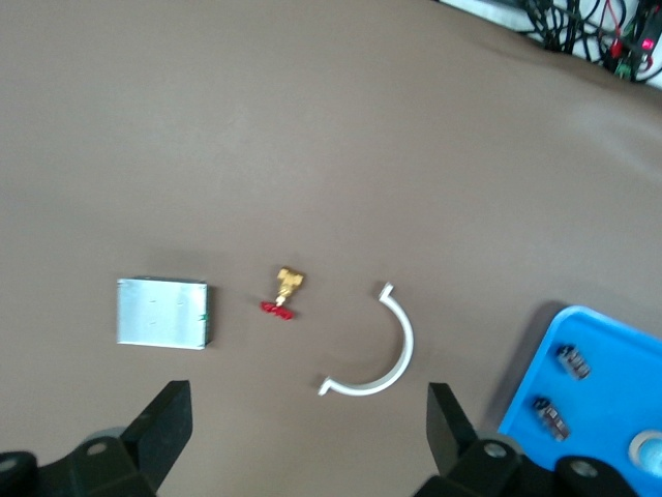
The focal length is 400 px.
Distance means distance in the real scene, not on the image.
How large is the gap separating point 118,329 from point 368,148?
1.518 feet

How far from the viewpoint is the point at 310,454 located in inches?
25.41

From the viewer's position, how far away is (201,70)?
59.7 cm

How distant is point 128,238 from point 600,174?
0.73m

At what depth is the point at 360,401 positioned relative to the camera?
0.64 metres

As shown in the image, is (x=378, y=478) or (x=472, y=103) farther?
(x=378, y=478)

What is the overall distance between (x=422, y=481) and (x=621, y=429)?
32.5 centimetres

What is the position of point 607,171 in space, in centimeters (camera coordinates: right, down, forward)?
(41.2, -12.3, 59.9)

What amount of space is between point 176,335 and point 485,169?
1.725 feet

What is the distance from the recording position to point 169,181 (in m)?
0.61

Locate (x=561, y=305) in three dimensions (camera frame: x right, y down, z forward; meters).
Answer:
(0.352, 0.082, 0.618)

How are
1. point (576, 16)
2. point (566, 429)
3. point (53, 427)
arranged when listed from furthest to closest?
1. point (53, 427)
2. point (566, 429)
3. point (576, 16)

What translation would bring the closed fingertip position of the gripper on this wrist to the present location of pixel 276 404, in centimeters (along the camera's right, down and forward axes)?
(-8.2, 18.0, 47.5)

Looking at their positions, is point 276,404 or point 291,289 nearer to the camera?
point 291,289

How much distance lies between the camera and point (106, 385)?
0.64m

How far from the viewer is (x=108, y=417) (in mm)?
646

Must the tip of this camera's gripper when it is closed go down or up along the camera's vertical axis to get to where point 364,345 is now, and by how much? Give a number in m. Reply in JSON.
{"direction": "down", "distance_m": 0.082}

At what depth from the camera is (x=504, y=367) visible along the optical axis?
0.63 m

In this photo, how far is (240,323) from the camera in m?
0.63

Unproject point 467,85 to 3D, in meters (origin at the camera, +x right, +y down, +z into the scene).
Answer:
(0.197, -0.249, 0.593)

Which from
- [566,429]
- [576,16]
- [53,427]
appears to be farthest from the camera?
[53,427]

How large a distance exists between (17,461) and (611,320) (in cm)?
69.5

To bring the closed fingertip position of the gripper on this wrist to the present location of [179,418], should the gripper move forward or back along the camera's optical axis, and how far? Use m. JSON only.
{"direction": "back", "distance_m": 0.024}

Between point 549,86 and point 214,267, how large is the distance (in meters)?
0.57

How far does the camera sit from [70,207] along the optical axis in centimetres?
61.8

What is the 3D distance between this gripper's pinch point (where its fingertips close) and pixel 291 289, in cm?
43.8
